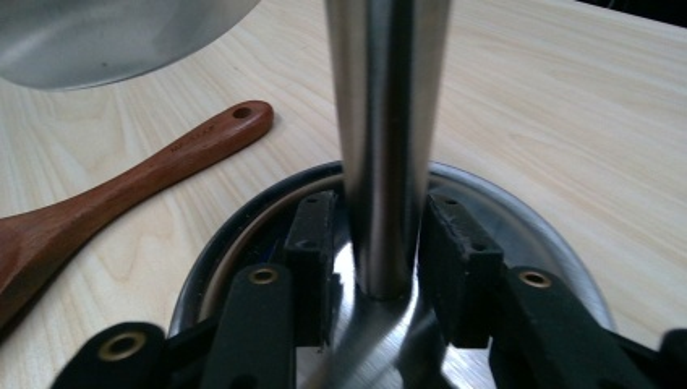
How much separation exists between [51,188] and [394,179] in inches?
7.73

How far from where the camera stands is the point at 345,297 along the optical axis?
0.098 m

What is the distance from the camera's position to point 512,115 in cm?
19.1

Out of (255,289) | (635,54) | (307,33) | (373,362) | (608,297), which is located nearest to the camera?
(255,289)

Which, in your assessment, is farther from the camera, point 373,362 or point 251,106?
point 251,106

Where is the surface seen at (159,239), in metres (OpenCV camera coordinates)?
(-0.079, 0.019, 0.152)

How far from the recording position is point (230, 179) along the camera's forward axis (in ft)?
0.569

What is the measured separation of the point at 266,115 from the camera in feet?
0.622

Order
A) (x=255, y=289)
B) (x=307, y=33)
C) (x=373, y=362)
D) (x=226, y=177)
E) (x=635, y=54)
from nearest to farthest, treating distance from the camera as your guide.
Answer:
1. (x=255, y=289)
2. (x=373, y=362)
3. (x=226, y=177)
4. (x=635, y=54)
5. (x=307, y=33)

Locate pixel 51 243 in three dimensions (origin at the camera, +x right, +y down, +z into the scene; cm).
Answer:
(-11.6, 2.0, 13.9)

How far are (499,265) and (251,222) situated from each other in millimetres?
108

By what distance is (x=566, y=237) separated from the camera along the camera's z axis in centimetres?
13.8

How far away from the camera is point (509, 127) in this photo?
7.25 inches

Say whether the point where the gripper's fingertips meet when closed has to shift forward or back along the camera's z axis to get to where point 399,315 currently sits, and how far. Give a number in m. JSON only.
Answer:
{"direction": "back", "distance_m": 0.019}

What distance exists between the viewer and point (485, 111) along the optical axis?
0.195m

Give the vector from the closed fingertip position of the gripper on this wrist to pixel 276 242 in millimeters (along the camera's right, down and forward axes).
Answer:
(-34, 11, 20)

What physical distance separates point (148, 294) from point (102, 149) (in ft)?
0.353

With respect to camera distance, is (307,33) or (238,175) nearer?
(238,175)

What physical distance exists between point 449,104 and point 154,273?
17.1 cm

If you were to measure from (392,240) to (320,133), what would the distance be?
126mm

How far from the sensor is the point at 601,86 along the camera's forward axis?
0.202 metres

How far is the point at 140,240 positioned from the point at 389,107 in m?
0.142

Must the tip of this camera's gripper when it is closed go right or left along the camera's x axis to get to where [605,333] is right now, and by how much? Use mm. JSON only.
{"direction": "right", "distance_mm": 31}

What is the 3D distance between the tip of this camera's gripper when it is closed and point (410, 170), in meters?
0.052

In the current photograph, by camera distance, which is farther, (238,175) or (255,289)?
(238,175)

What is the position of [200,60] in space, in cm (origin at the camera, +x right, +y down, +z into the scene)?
(-10.6, -9.9, 25.9)

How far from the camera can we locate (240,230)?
148 millimetres
